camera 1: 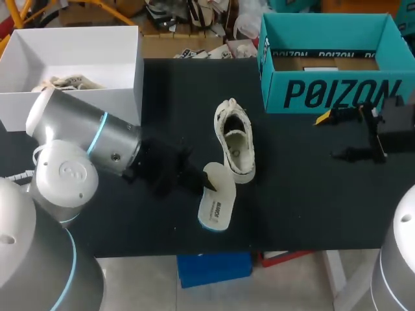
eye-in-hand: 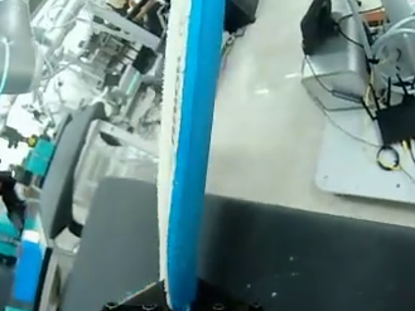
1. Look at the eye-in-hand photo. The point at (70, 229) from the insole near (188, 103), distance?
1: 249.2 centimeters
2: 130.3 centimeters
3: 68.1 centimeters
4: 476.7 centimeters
2
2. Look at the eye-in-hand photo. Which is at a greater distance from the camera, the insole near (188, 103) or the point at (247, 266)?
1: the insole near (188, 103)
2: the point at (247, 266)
2
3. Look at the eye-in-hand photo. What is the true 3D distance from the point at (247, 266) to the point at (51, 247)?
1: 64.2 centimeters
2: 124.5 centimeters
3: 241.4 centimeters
2
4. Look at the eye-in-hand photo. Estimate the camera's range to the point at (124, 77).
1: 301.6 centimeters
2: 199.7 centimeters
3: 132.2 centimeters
1
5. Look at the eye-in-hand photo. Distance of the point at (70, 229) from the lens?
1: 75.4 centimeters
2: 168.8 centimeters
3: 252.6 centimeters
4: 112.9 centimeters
4
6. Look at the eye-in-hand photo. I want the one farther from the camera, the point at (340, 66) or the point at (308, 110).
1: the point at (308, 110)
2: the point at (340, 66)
1
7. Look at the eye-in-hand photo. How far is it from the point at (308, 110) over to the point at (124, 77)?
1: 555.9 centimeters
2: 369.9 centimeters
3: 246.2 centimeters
3
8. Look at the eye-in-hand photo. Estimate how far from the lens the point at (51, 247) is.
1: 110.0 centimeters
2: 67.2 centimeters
1
